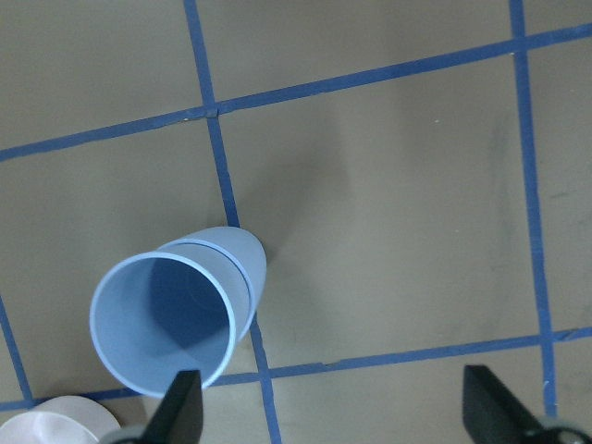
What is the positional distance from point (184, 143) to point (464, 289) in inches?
10.28

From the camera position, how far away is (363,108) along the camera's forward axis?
1.102 feet

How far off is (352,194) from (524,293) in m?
0.162

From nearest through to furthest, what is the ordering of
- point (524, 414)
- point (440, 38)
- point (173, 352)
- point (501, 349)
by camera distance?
point (524, 414) → point (173, 352) → point (440, 38) → point (501, 349)

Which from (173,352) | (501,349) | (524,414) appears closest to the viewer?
(524,414)

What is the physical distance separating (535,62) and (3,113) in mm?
431

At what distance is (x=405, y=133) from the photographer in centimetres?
33.6

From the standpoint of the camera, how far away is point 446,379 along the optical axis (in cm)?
37.1

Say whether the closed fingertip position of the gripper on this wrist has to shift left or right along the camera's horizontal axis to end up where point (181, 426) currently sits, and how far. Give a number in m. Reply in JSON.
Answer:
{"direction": "left", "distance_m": 0.045}

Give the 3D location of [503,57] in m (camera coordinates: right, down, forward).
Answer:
(0.154, -0.124, 0.319)

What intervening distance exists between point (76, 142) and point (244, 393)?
26.5 cm

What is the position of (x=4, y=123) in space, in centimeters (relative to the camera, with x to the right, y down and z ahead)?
(-25.1, -8.6, 36.6)

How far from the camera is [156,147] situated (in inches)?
14.10

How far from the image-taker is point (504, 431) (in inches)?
4.57

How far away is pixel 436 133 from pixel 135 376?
0.888 ft

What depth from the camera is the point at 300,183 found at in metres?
0.352

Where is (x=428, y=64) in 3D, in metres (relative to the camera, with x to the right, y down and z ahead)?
(0.100, -0.121, 0.325)

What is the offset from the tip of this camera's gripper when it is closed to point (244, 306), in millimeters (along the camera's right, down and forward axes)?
(-45, -6, 105)

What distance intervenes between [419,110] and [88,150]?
0.275 meters

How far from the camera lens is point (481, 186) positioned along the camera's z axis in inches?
13.33

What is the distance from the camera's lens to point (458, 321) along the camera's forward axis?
1.185 feet

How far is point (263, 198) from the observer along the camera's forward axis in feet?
1.173

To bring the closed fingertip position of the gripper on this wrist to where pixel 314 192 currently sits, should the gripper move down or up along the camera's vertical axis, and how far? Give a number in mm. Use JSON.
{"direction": "up", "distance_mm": 83}

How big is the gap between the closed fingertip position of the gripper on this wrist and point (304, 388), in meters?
0.242

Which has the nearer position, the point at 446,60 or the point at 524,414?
the point at 524,414

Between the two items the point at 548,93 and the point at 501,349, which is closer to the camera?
the point at 548,93

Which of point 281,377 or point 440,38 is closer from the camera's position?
point 440,38
